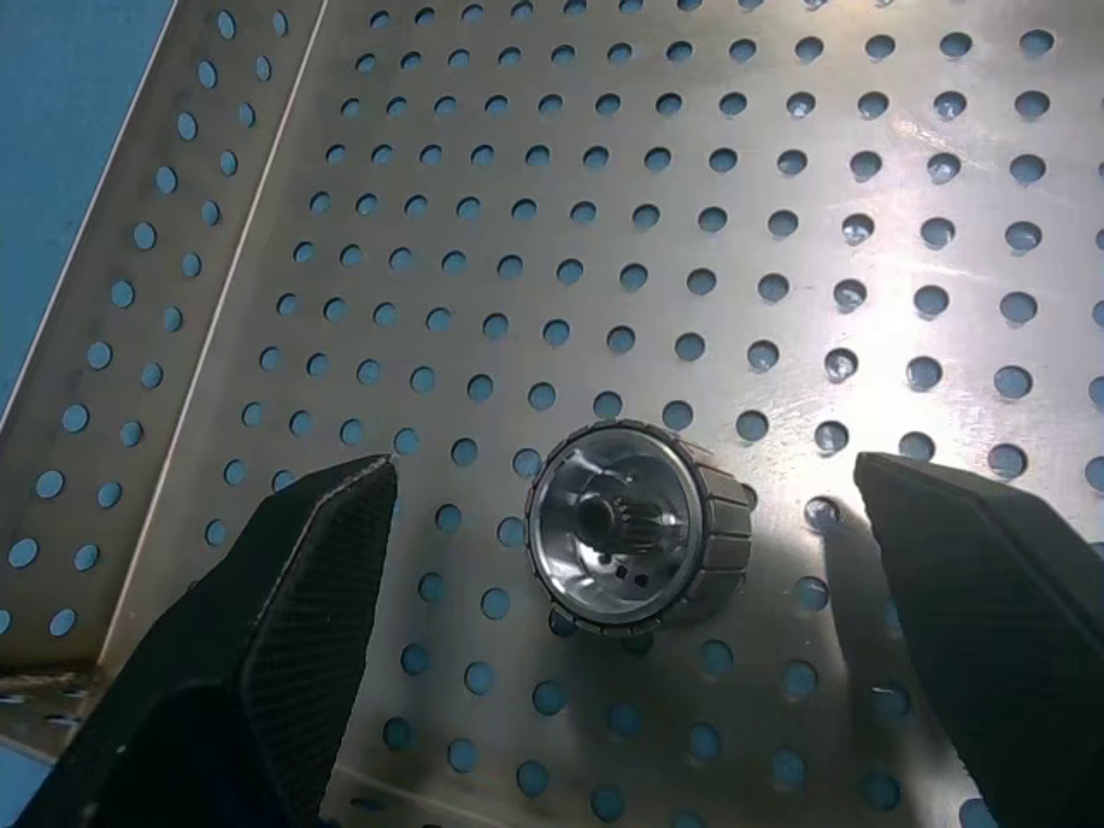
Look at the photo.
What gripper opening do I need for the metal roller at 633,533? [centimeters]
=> about 3.9 centimeters
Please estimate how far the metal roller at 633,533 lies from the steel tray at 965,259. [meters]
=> about 0.086 meters
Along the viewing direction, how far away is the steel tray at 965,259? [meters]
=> about 0.130 meters
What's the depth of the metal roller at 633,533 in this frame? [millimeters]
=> about 108 millimeters
